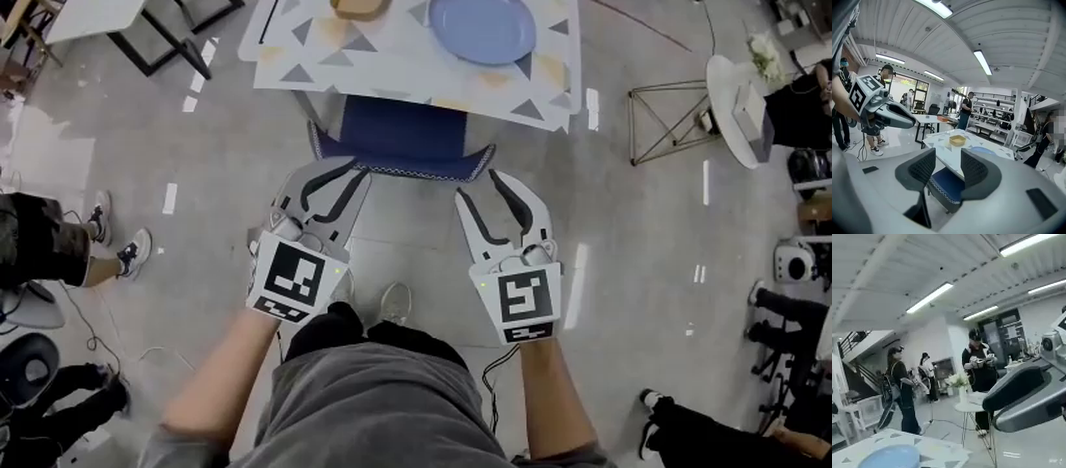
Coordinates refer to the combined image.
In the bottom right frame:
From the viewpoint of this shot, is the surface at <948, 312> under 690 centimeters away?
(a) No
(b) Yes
b
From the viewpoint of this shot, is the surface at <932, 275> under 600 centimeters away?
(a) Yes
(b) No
a
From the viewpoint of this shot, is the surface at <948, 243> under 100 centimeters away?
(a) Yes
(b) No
b
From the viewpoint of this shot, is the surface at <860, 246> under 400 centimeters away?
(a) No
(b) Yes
b
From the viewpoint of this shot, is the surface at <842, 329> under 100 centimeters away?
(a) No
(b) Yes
a
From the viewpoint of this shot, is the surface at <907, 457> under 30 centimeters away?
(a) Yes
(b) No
b
